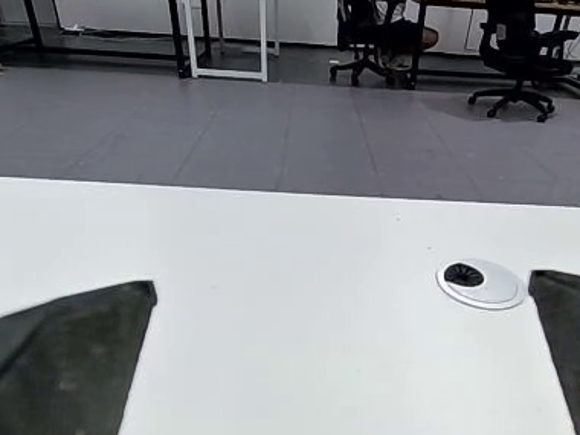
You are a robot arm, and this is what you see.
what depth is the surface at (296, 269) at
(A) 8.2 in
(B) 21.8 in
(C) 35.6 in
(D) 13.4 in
(D) 13.4 in
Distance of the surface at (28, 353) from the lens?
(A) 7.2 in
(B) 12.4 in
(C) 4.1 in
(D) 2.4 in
(D) 2.4 in
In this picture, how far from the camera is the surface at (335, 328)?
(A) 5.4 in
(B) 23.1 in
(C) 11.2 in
(C) 11.2 in
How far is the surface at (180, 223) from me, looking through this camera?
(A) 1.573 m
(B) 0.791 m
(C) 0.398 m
(C) 0.398 m
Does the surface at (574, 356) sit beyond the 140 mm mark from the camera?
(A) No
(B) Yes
(A) No
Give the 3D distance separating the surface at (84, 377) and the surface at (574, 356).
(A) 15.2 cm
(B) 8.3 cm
(B) 8.3 cm
